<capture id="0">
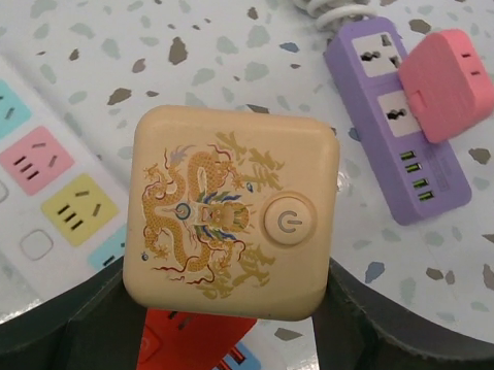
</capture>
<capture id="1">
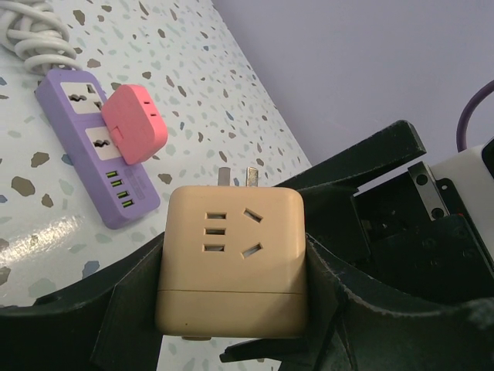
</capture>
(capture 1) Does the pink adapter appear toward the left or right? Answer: left
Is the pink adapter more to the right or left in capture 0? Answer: right
